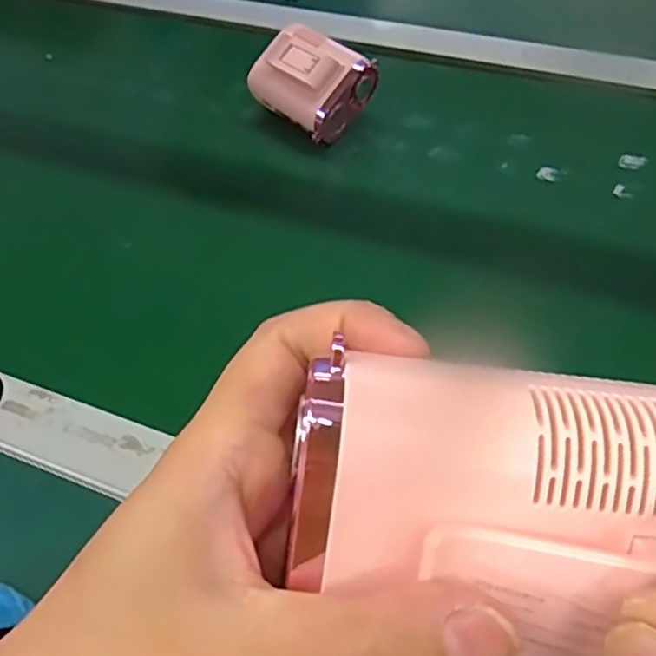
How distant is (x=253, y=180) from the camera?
0.522 metres

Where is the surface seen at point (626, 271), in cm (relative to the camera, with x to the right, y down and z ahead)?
(18.9, -3.6, 42.6)

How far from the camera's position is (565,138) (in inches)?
20.16

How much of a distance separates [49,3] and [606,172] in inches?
21.93

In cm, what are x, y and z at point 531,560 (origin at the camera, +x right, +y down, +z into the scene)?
(3.5, 4.0, 11.7)

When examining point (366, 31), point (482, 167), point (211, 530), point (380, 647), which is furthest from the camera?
point (366, 31)

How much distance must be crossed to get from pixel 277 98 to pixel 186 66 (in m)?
0.132

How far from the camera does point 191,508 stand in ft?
0.428

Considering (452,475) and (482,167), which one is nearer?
(452,475)

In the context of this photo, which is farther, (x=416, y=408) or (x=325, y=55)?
(x=325, y=55)

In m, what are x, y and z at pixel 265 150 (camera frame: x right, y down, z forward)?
(-0.049, -0.141, 0.533)

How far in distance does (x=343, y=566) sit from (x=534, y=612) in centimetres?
3.4

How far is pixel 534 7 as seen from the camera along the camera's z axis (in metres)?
0.721

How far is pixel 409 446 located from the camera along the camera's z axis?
122 mm

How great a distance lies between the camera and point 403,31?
618mm

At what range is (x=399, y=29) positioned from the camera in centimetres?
61.6

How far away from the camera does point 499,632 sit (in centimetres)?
10.9

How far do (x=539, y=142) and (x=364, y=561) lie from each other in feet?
1.493

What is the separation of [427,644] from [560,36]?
0.763 meters

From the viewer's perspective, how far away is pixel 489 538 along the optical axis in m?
0.117

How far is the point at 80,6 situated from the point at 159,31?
0.308 ft

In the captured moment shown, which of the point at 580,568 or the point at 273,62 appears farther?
the point at 273,62

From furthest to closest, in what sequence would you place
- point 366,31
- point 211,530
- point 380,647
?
1. point 366,31
2. point 211,530
3. point 380,647
